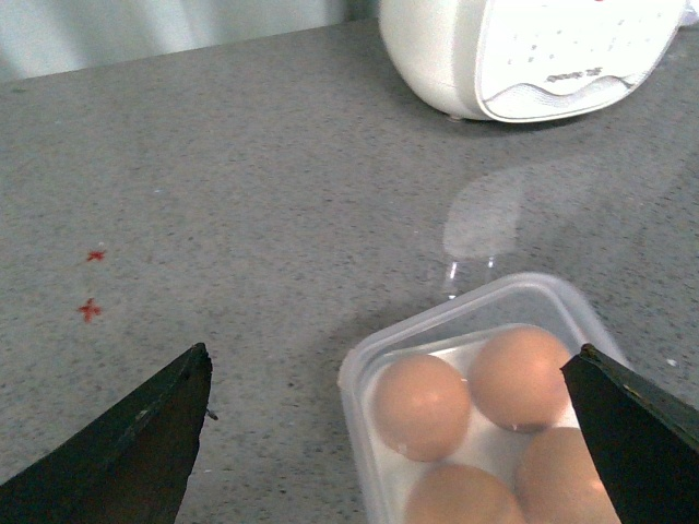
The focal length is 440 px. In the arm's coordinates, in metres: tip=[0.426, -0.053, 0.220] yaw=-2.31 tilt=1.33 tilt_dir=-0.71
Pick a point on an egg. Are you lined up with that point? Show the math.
Egg: pixel (421, 409)
Spot straight below the gripper: (395, 495)
Offset right in the picture ≈ 0.012 m
Offset up in the picture ≈ 0.023 m
Picture right, in the arm's axes = (cos(yaw), sin(yaw)) = (cos(-2.31), sin(-2.31)) = (-0.674, -0.739)
Picture up, in the arm's axes = (-sin(yaw), cos(yaw)) = (0.739, -0.674)
Move = offset right × picture right + offset up × picture up = 0.012 × (-0.674, -0.739) + 0.023 × (0.739, -0.674) = (0.009, -0.024) m
Target = tip + move = (0.426, -0.053) + (0.009, -0.024) = (0.435, -0.077) m
Distance to move = √(0.009² + (-0.024)²) = 0.026 m
Lined up (within 0.02 m)? 0.026 ≥ 0.02, so no
